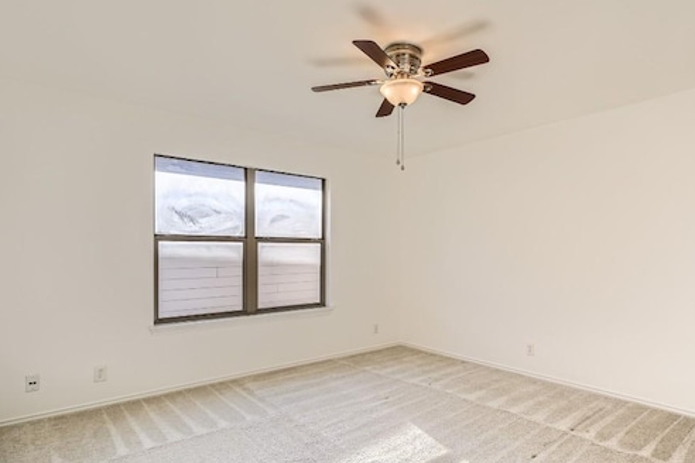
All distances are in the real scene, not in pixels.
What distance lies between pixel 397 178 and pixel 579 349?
3.05 meters

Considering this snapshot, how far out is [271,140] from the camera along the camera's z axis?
458 centimetres

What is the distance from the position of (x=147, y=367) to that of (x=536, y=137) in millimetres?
4236

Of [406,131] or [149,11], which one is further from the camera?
[406,131]

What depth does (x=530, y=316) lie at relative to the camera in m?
4.11

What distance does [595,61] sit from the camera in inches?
106

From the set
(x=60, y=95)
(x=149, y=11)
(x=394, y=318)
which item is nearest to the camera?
(x=149, y=11)

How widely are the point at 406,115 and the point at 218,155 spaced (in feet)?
6.09

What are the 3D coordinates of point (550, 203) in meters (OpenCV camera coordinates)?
(2.01, -0.27, 3.99)

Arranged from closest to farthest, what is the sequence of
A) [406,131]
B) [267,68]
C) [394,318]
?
[267,68] → [406,131] → [394,318]

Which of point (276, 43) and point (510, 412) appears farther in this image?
point (510, 412)

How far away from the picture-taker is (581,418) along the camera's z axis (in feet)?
9.84

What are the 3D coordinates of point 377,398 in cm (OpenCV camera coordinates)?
(27, 145, 356)

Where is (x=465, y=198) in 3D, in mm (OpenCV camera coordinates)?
(1392, -385, 4824)

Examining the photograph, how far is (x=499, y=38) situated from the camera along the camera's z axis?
2.46 meters

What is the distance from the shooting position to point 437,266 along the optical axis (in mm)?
5148

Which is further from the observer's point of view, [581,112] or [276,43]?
[581,112]

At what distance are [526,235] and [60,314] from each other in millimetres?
4178

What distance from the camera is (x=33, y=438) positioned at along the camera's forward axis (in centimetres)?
300

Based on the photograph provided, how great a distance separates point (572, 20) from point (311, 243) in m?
3.46

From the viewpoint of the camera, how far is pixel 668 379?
3102 millimetres

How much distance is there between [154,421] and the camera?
3.24m

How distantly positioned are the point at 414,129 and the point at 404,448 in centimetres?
297
